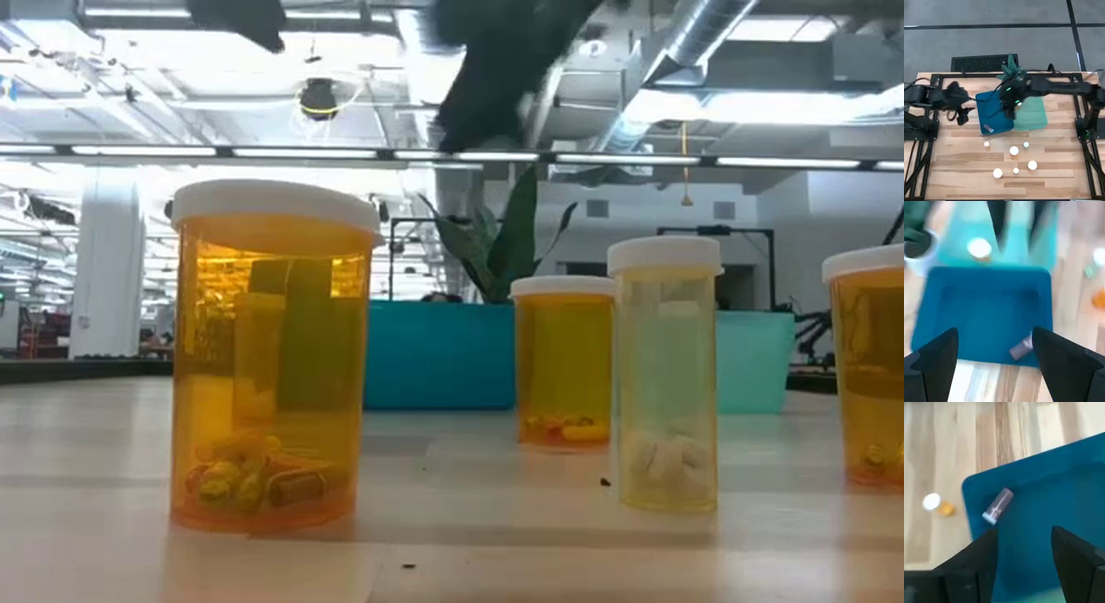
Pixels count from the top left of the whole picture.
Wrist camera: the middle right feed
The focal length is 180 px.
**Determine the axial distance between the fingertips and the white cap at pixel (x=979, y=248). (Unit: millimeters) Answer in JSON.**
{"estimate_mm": 319}

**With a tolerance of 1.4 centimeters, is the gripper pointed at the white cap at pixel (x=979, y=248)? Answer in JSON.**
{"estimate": false}

